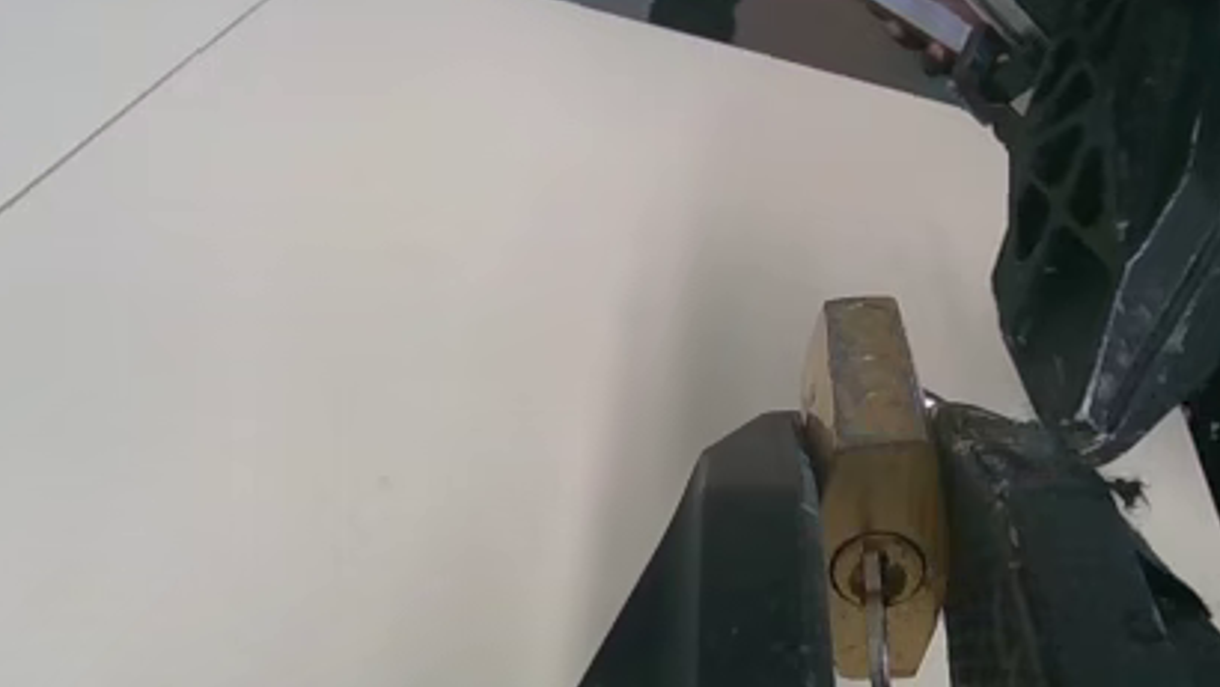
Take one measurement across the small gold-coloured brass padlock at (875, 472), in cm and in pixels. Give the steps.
Real size: about 3.6 cm
Endpoints: (854, 300), (901, 677)
Apparent size = sqrt((901 - 854)^2 + (677 - 300)^2) = 380 px
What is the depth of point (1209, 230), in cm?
13.1
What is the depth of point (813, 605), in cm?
7.0
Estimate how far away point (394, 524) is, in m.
0.268
